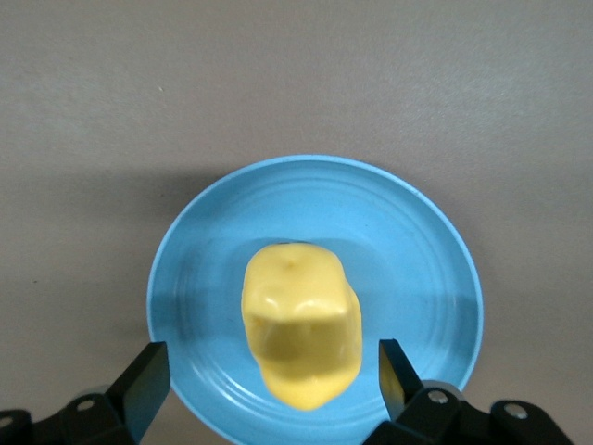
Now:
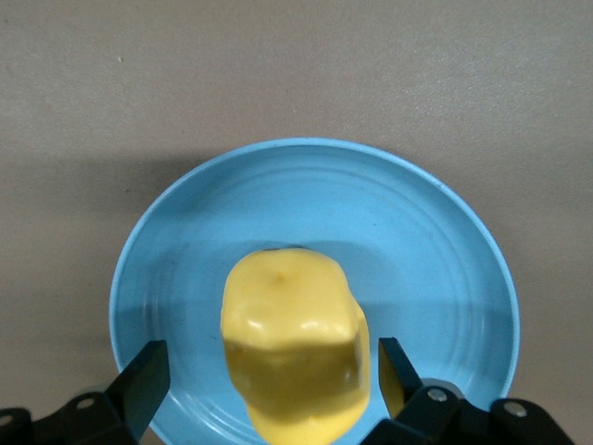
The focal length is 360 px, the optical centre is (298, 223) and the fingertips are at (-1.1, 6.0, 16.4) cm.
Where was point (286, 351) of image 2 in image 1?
[294, 322]
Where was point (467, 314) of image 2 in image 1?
[443, 301]
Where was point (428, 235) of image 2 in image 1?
[410, 235]
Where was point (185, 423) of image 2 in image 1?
[207, 394]
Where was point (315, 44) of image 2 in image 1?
[319, 79]
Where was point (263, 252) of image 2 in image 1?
[276, 245]
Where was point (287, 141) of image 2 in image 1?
[296, 157]
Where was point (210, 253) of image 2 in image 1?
[232, 247]
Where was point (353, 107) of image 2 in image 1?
[349, 129]
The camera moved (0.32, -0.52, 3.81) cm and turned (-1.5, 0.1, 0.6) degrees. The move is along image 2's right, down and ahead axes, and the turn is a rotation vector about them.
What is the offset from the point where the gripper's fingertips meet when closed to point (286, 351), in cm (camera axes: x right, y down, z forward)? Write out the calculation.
Same point in image 1: (294, 322)
Lens distortion: small
Without the rotation = (294, 322) rotated by (1.5, -0.1, -0.6) degrees = (294, 312)
Shift in y = 312 - 351 = -39 px
Pixels from centre = 312 - 223 = 89 px
Depth = (focal length * move down - pixels from centre * move ahead) / shift = (360 * (-0.52) - 89 * 3.81) / (-39) = (-187.2 - 339.09) / (-39) = -526.29 / (-39) = 13.5 cm
Right of the camera = (x - centre x) * depth / focal length = (286 - 298) * 13.5 / 360 = -0.5 cm
Down from the camera = (y - centre y) * depth / focal length = (351 - 223) * 13.5 / 360 = 4.8 cm
From the fingertips = (right, down, depth) - fingertips = (-0.5, 4.8, 13.5) - (-1.1, 6.0, 16.4) = (0.6, -1.2, -2.9) cm
Between the fingers? maybe
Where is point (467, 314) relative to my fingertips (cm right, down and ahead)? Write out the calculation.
Same point in image 1: (443, 301)
Lens distortion: small
Without the rotation = (443, 301) rotated by (1.5, -0.1, -0.6) degrees = (442, 290)
Shift in x = 442 - 467 = -25 px
Pixels from centre = 442 - 298 = 144 px
Depth = (focal length * move right - pixels from centre * move ahead) / shift = (360 * 0.32 - 144 * 3.81) / (-25) = (115.2 - 548.64) / (-25) = -433.44 / (-25) = 17.3 cm
Right of the camera = (x - centre x) * depth / focal length = (467 - 298) * 17.3 / 360 = 8.1 cm
Down from the camera = (y - centre y) * depth / focal length = (314 - 223) * 17.3 / 360 = 4.4 cm
From the fingertips = (right, down, depth) - fingertips = (8.1, 4.4, 17.3) - (-1.1, 6.0, 16.4) = (9.2, -1.6, 0.9) cm
Between the fingers? no
